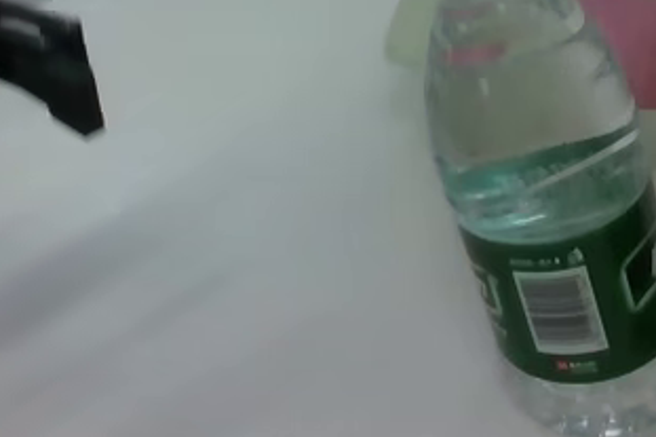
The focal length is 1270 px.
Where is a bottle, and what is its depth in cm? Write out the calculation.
Pixel: (534, 127)
Endpoints: (444, 186), (638, 139)
Apparent size = √((638 - 444)² + (186 - 139)²) = 200 px
Physical size ≈ 5.6 cm
Distance = focal length × physical size / apparent size = 1270 × 5.6 / 200 = 35.6 cm
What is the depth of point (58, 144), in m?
0.705
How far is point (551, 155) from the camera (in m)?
0.354
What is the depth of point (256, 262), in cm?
54.7
